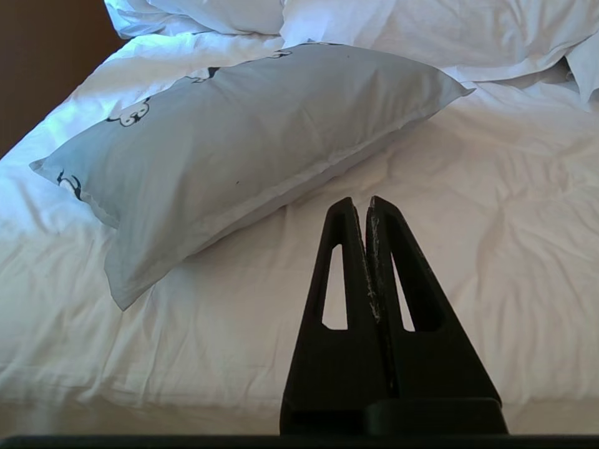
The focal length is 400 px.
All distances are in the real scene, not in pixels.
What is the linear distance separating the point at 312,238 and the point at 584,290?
1.100 ft

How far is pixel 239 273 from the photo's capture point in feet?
1.651

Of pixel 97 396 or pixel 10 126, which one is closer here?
pixel 97 396

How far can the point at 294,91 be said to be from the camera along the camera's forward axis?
52.5 cm

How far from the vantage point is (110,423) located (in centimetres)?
45.9

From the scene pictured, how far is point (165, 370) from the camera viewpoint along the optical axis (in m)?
0.441

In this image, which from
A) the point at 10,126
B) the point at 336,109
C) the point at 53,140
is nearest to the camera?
the point at 336,109

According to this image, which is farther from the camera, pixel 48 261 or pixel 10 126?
pixel 10 126

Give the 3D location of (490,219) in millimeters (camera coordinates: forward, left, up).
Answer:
(543, -267, 7)

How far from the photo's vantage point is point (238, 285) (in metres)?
0.491

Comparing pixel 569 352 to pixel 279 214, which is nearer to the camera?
pixel 569 352

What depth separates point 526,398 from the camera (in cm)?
39.0

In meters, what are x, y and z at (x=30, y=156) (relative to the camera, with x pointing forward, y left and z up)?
(0.722, 0.452, 0.114)

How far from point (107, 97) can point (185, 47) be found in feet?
0.963

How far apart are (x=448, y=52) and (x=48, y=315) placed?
843 millimetres

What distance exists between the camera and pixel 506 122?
2.408ft

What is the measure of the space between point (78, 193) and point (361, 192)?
1.262 ft

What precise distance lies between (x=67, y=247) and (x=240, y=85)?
30.9 centimetres

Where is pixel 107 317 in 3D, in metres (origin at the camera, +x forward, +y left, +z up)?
(0.478, 0.217, -0.106)

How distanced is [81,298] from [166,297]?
0.099 metres

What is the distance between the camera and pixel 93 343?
0.463m

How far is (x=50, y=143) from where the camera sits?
0.748m

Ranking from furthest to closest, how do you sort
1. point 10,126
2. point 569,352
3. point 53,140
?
point 10,126 > point 53,140 > point 569,352
